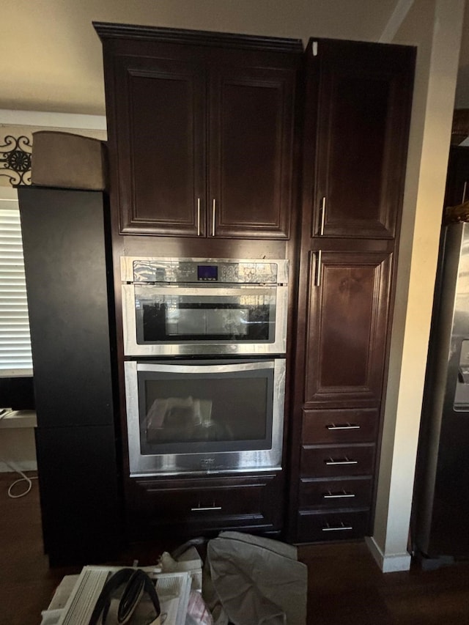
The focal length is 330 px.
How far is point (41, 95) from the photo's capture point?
193cm

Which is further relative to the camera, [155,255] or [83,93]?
[83,93]

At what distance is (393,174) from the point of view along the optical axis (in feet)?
4.92

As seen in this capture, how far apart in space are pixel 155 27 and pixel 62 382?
1572 mm

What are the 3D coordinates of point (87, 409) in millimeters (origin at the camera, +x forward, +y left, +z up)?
(1519, 679, -450)

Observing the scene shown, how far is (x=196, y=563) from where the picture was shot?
1513mm

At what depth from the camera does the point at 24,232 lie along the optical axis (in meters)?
1.40

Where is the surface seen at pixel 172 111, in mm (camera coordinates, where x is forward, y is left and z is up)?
(1442, 272, 884)

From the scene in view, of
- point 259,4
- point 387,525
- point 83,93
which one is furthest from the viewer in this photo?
point 83,93

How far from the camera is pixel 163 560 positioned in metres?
1.50

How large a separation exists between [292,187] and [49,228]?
3.58ft

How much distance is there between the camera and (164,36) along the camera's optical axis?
4.56 feet

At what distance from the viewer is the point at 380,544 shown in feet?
5.50

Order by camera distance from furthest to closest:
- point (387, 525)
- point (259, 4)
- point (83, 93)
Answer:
point (83, 93) → point (387, 525) → point (259, 4)

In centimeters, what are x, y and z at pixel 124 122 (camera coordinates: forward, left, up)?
(143, 48, 82)

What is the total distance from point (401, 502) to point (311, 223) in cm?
142

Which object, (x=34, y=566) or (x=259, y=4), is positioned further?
(x=34, y=566)

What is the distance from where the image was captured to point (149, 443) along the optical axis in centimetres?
163

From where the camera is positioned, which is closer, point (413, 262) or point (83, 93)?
point (413, 262)

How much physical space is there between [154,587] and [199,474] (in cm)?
50

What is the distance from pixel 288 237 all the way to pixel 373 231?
39cm

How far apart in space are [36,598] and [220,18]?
2710 mm

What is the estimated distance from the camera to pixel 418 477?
1.65m
